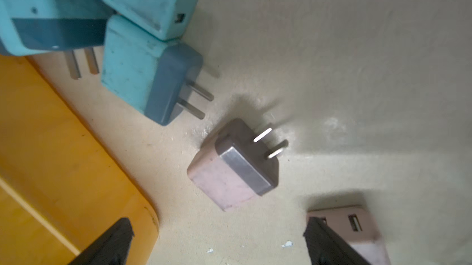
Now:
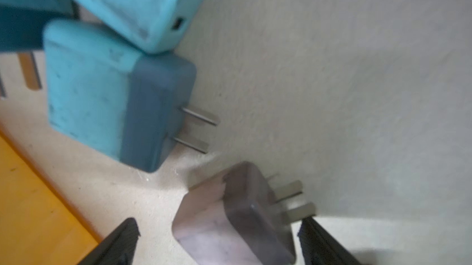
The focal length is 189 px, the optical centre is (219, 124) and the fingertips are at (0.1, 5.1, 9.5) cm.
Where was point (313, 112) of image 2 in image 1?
[289, 72]
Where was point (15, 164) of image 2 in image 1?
[84, 132]
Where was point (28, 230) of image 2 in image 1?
[96, 175]
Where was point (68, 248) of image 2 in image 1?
[122, 192]
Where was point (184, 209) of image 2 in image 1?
[195, 158]
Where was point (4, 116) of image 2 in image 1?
[75, 98]
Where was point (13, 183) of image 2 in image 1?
[83, 144]
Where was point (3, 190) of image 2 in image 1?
[79, 148]
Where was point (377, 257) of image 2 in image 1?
[365, 197]
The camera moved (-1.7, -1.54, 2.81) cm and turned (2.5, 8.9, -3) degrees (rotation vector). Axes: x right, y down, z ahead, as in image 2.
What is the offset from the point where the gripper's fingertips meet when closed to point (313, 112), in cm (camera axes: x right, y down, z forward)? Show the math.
In image 1: (289, 72)
Lens distortion: small
Corrected for the turn = (289, 72) rotated by (-2.5, -8.9, 3) degrees = (259, 86)
Parallax in x = 259 - 313 = -54 px
Pixels from centre = 259 - 219 = 40 px
Depth = (focal length × move right - pixels from centre × move ahead) / parallax = (189 × (-1.7) - 40 × 2.81) / (-54) = (-321.3 - 112.4) / (-54) = -433.7 / (-54) = 8.0 cm
Right of the camera = (x - centre x) × depth / focal length = (313 - 219) × 8.0 / 189 = 4.0 cm
Down from the camera = (y - centre y) × depth / focal length = (112 - 124) × 8.0 / 189 = -0.5 cm
From the fingertips = (right, down, depth) - fingertips = (4.0, -0.5, 8.0) - (0.1, 5.1, 9.5) = (3.9, -5.6, -1.5) cm
Between the fingers? no
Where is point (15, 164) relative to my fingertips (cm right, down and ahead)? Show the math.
In image 1: (84, 132)
Lens distortion: small
Corrected for the turn = (84, 132) rotated by (-2.5, -8.9, 3) degrees = (33, 133)
Parallax in y = 133 - 164 = -31 px
Pixels from centre = 133 - 124 = 9 px
Depth = (focal length × move down - pixels from centre × move ahead) / parallax = (189 × (-1.54) - 9 × 2.81) / (-31) = (-291.06 - 25.29) / (-31) = -316.35 / (-31) = 10.2 cm
Right of the camera ≈ -11.0 cm
Down from the camera ≈ 2.0 cm
From the fingertips = (right, down, depth) - fingertips = (-11.0, 2.0, 10.2) - (0.1, 5.1, 9.5) = (-11.1, -3.1, 0.7) cm
Between the fingers? no
